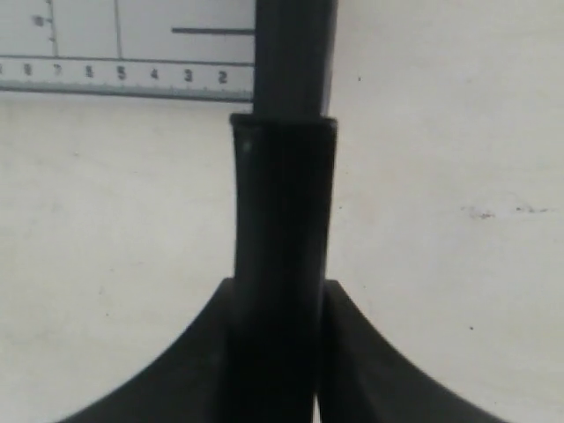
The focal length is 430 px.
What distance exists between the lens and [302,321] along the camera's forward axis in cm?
8.9

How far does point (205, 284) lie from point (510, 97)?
0.136 m

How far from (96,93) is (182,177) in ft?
0.170

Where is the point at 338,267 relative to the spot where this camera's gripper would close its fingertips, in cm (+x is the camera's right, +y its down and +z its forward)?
(2.4, -0.2, 5.3)

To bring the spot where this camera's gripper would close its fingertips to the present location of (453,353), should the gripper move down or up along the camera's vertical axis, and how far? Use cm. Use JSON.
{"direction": "down", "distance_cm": 3.1}

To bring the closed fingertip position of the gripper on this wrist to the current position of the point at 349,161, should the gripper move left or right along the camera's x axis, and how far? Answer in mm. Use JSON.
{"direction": "right", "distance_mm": 27}

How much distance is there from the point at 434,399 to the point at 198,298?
0.137m

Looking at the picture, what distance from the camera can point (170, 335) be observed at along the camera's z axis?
0.196 meters

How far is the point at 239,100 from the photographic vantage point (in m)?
0.125

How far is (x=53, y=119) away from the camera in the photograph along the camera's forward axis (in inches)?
7.05

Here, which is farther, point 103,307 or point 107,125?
point 103,307

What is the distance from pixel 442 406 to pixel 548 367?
5.38 inches

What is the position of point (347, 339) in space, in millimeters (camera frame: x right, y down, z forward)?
(13, 29, 84)

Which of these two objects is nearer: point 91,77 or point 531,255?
point 91,77

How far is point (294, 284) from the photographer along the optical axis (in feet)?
0.275

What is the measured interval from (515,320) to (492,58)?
0.097 m

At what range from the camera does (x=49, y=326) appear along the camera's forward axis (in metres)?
0.208

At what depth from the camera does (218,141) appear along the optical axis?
0.553 ft

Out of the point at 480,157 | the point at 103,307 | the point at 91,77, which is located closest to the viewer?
the point at 91,77

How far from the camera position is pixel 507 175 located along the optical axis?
6.01 inches

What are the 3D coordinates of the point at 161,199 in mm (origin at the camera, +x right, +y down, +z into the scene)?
(-48, 5, 180)

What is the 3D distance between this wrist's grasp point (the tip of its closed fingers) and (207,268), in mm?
70

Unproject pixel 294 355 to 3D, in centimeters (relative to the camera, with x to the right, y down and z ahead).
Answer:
(0.3, 3.2, 8.2)

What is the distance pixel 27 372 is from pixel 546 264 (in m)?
0.237

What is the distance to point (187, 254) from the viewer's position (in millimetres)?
184

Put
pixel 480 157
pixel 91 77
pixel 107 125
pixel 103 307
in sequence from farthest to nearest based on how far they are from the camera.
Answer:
pixel 103 307 → pixel 107 125 → pixel 480 157 → pixel 91 77

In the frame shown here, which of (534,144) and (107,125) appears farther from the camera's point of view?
(107,125)
